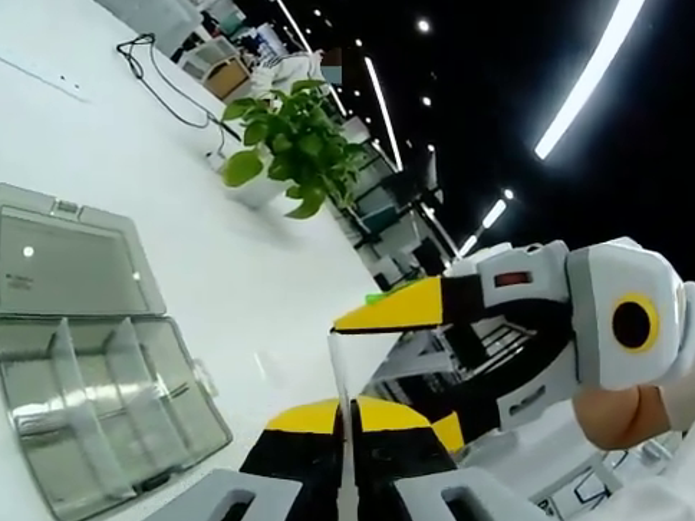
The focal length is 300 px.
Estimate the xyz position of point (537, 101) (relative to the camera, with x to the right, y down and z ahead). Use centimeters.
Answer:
(192.4, -162.1, 230.3)

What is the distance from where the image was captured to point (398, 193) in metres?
2.098

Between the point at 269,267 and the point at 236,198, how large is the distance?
0.181m

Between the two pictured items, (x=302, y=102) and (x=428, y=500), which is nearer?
(x=428, y=500)

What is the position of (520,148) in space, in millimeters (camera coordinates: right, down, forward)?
(2052, -1337, 2996)

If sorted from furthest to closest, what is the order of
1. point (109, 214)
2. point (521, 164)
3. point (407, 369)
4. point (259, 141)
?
point (521, 164) > point (407, 369) > point (259, 141) > point (109, 214)

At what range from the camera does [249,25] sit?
8.471 feet

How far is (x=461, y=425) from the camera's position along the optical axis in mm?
117

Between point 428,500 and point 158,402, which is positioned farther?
point 158,402

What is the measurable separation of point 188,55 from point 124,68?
2.046 meters

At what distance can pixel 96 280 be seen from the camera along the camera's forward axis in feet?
0.596

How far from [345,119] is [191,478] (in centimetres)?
603.1

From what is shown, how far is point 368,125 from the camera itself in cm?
557.7

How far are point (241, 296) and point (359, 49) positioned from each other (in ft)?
17.164

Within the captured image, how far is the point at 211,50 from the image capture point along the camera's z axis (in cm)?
194.3

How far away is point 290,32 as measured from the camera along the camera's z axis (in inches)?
167.26

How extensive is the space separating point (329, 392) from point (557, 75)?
10.053 ft

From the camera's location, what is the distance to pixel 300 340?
1.664ft

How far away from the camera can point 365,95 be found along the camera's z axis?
5106mm

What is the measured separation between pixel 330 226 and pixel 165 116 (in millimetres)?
1102

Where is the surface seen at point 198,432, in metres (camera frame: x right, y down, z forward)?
(-0.119, 0.137, 0.192)

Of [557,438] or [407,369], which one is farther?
[557,438]

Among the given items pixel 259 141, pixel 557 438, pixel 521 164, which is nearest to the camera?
pixel 259 141
